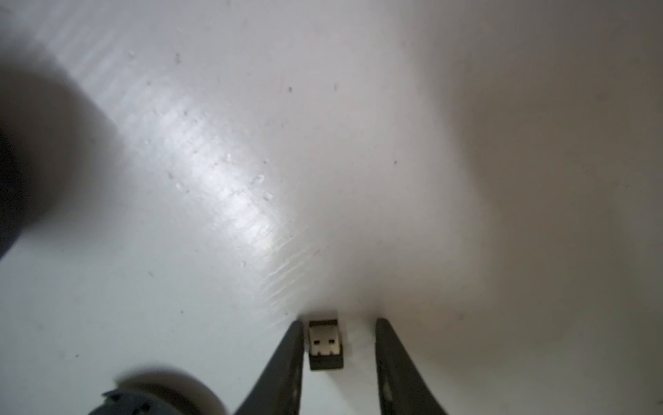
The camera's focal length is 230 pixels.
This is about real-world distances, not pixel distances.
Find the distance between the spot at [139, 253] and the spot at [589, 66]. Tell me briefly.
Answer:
Best guess: 16.0 cm.
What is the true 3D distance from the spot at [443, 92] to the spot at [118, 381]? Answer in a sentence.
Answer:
It comes to 16.6 cm.
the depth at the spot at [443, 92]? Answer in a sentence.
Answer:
I'd say 7.3 cm.
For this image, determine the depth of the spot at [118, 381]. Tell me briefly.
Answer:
Around 9.9 cm.
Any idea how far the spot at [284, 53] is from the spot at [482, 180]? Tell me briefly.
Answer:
Estimated: 7.5 cm.
